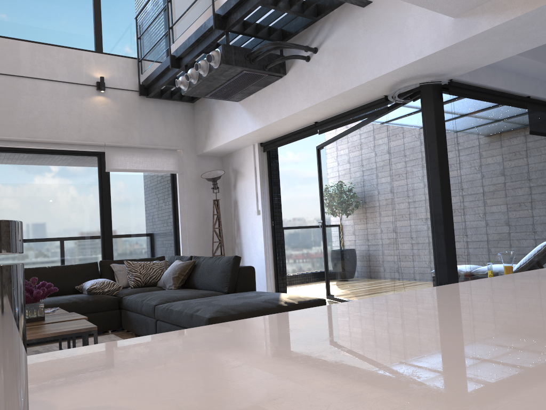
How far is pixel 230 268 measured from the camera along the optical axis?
171 inches

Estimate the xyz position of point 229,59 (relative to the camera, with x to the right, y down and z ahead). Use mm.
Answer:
(-408, -1432, 4437)

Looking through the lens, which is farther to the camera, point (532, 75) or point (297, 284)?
point (297, 284)

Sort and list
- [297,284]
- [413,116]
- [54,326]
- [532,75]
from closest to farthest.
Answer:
[54,326]
[413,116]
[532,75]
[297,284]

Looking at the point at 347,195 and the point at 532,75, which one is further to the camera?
the point at 347,195

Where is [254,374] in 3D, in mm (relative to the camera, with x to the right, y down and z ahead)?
(-15, 135, 393)

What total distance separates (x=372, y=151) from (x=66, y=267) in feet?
11.6

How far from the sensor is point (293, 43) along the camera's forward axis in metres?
4.25

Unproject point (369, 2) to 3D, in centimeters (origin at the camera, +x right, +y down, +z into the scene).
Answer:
(77, -168, 379)

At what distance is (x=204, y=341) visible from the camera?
1.76 feet

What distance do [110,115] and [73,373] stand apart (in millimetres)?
6043

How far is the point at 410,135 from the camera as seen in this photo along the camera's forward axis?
4.30 m

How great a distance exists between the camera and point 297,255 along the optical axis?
883 cm

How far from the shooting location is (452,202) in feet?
13.2

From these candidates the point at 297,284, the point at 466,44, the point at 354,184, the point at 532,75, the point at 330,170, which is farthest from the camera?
the point at 297,284

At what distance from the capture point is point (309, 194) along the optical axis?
44.6 meters

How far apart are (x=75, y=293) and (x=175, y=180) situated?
2065mm

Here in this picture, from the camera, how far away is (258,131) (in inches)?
211

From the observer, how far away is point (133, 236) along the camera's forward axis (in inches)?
241

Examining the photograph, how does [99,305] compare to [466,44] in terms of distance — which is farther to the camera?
[99,305]

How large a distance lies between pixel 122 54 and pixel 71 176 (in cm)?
178

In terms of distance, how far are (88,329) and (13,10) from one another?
14.8 ft

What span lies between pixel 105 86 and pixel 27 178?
1.49 metres
